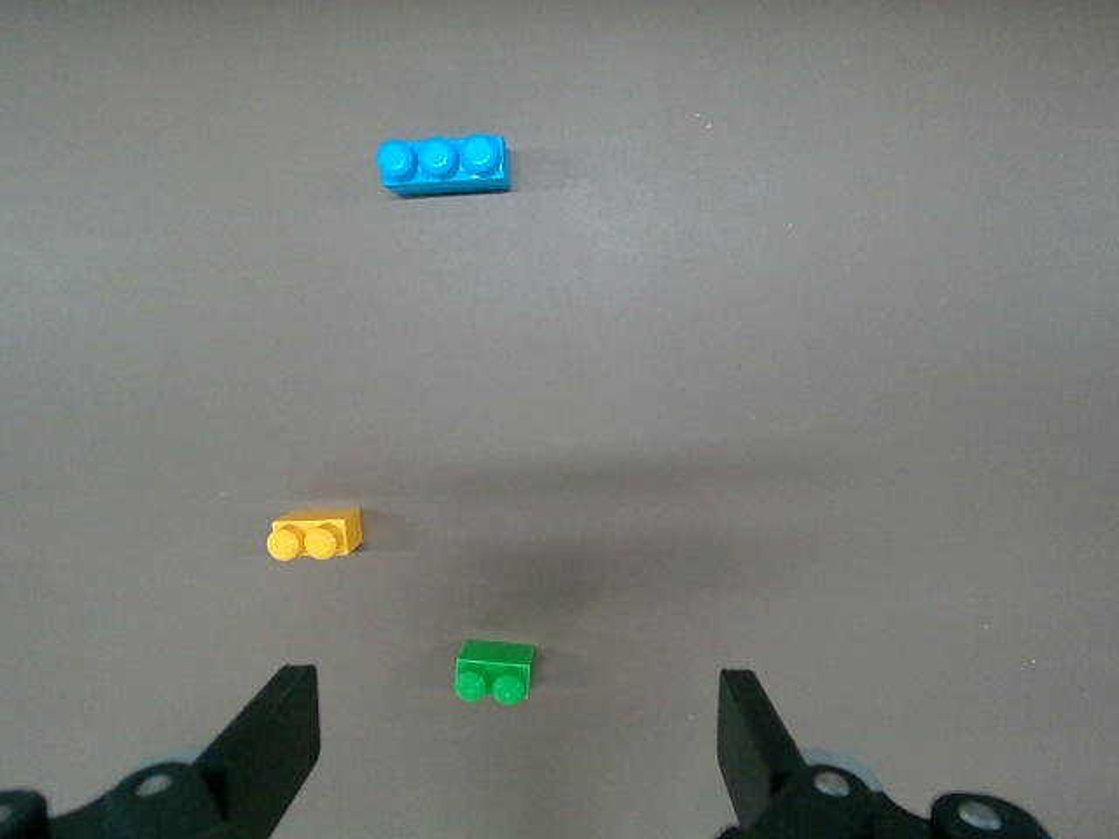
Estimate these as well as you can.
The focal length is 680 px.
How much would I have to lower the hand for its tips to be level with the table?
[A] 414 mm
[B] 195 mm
A
